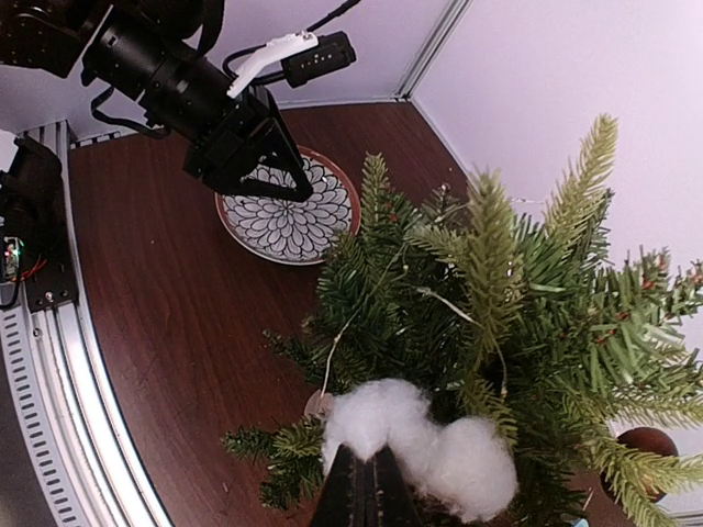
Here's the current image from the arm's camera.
farther target (the spot at (649, 100), the spot at (364, 489)):
the spot at (649, 100)
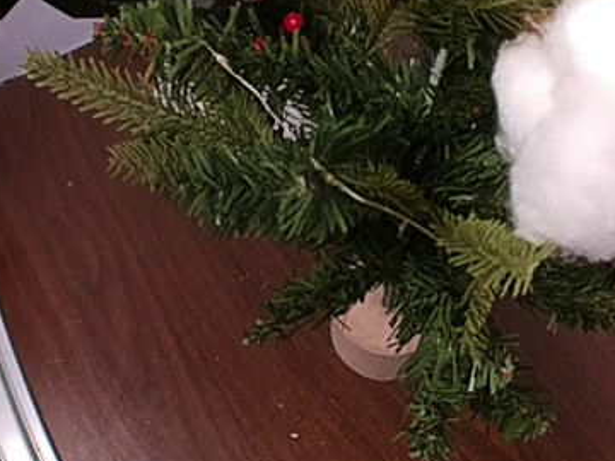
farther target (the spot at (178, 217), the spot at (96, 9)):
the spot at (178, 217)
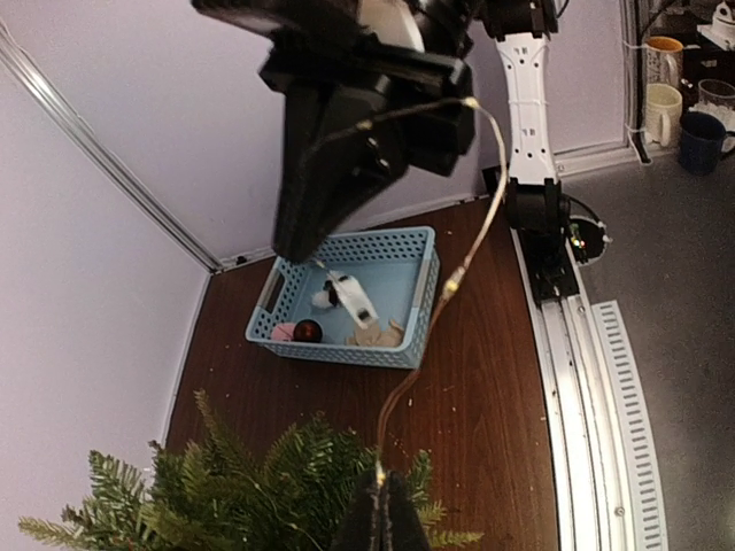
farther target (the spot at (255, 450), the spot at (535, 442)):
the spot at (255, 450)
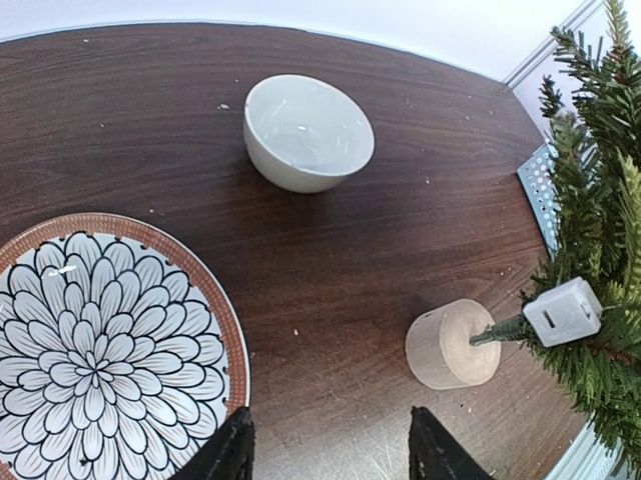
farther target (the plate at (95, 349), the stump at (453, 344)):
the stump
